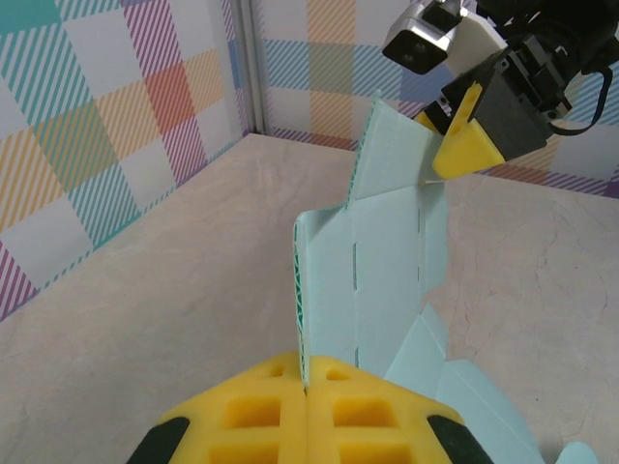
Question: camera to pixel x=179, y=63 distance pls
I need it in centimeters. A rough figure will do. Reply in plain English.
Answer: The distance from the camera to pixel x=179, y=63 is 59cm.

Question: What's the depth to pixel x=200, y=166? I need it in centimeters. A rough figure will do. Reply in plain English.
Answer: The distance between the lens and pixel x=200, y=166 is 69cm.

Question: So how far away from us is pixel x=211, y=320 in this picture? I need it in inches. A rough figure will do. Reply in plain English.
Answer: The distance between the lens and pixel x=211, y=320 is 16in.

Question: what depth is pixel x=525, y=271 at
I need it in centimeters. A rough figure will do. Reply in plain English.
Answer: In camera coordinates, pixel x=525, y=271 has a depth of 44cm.

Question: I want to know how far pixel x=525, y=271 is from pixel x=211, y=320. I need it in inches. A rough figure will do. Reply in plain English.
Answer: The estimated distance from pixel x=211, y=320 to pixel x=525, y=271 is 14in.

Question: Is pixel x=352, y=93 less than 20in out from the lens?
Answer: Nope

